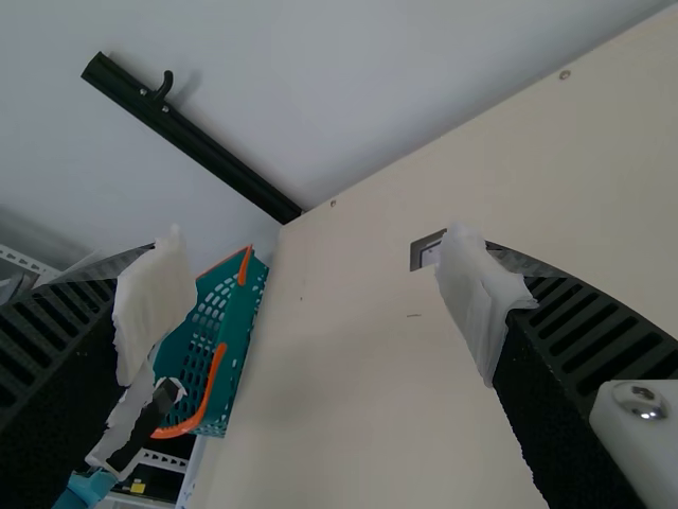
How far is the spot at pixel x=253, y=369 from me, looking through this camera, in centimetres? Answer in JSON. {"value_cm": 73.5}
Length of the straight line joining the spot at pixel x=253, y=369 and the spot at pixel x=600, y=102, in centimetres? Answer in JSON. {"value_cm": 65.1}
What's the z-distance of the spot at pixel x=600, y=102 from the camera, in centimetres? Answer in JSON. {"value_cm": 49.7}
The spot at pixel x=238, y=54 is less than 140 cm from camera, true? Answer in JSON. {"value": true}
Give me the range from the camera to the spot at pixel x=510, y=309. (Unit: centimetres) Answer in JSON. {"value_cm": 8.7}
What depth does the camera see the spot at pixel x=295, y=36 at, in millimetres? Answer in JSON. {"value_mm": 646}
